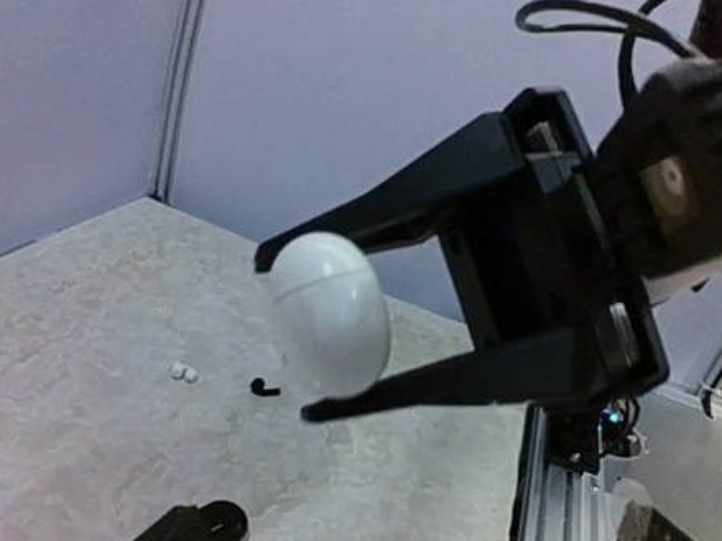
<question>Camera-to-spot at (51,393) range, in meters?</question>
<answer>0.488 meters</answer>
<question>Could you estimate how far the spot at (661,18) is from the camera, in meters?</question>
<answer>0.635 meters</answer>
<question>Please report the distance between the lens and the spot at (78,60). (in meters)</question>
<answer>0.685 meters</answer>
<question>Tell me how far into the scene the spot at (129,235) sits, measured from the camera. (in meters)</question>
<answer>0.804 meters</answer>
